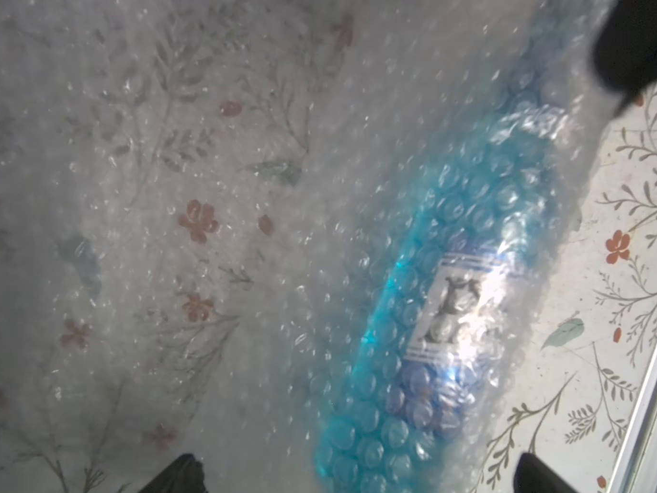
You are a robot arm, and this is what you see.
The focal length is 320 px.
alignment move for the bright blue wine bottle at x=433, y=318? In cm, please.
2.8 centimetres to the right, 2.6 centimetres up

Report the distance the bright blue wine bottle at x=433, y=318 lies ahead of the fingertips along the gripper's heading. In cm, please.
3.7 centimetres

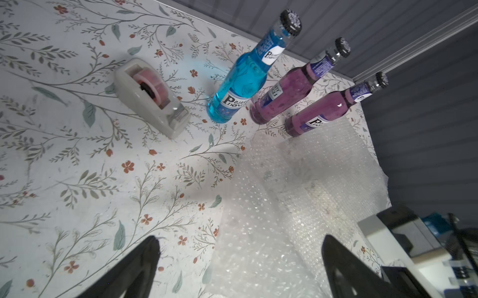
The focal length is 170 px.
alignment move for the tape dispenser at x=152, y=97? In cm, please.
13.2 centimetres to the left, 3.8 centimetres up

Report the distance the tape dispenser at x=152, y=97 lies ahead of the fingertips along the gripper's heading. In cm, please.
20.0 centimetres

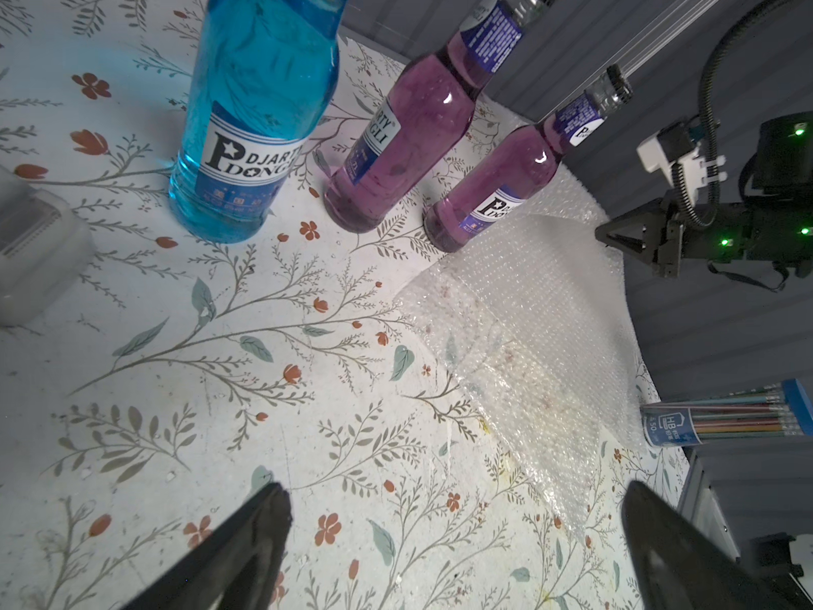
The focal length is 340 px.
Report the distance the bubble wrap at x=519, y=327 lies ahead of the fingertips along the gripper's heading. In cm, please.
30.4 centimetres

